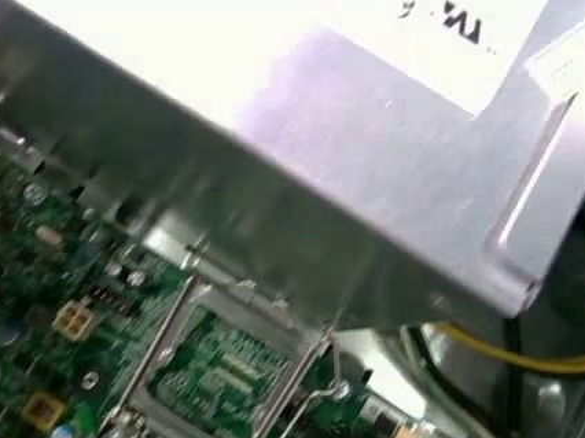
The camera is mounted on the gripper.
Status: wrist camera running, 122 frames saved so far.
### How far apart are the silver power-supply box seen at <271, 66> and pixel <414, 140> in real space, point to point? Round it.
About 2 centimeters, straight-line.

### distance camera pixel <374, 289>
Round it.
That's 9 centimeters.

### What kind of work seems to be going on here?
Working on computer hardware

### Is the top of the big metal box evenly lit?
No, part of it is washed out by bright glare.

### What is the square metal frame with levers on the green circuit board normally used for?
It is normally used to hold a processor in place on the board.

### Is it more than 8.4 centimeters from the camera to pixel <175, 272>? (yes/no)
yes

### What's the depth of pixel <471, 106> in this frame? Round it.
Maybe 7 centimeters.

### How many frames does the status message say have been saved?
It says 122 frames have been saved.

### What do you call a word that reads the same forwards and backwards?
A palindrome

